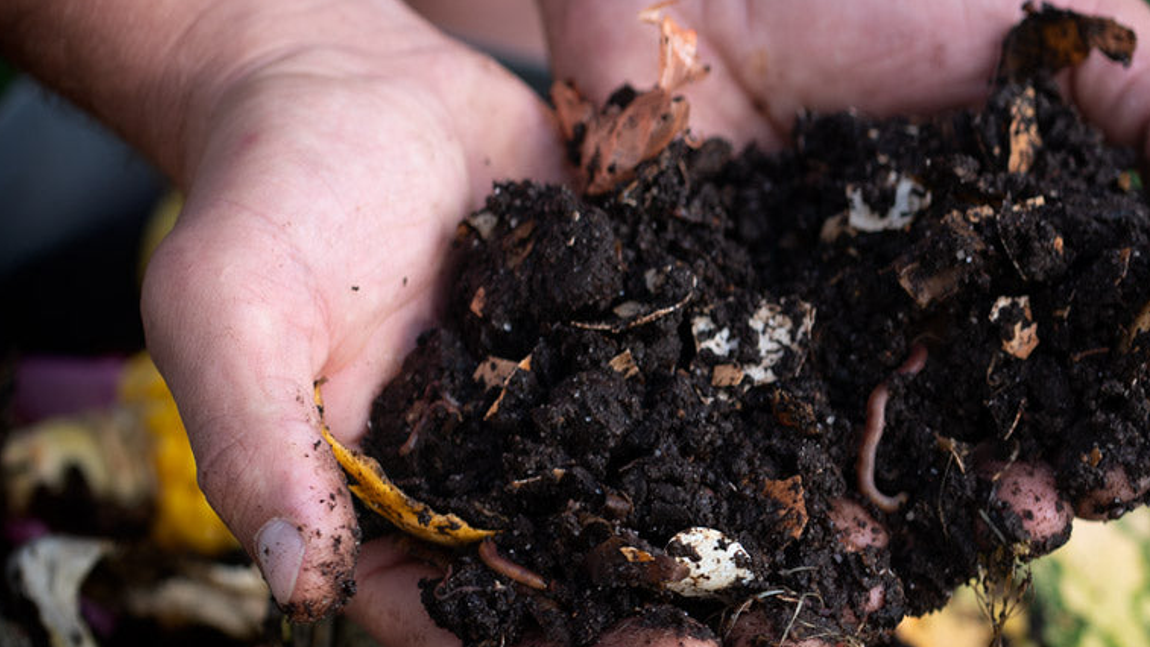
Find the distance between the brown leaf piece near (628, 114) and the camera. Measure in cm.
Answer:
It's roughly 29.7 centimetres from the lens.
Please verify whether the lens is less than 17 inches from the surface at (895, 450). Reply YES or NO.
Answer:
YES
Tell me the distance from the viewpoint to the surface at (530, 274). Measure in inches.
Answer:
Roughly 10.7 inches from the viewpoint.
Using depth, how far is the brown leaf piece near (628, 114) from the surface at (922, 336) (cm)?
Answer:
It's about 8.4 centimetres.
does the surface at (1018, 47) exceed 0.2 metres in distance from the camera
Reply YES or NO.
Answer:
YES
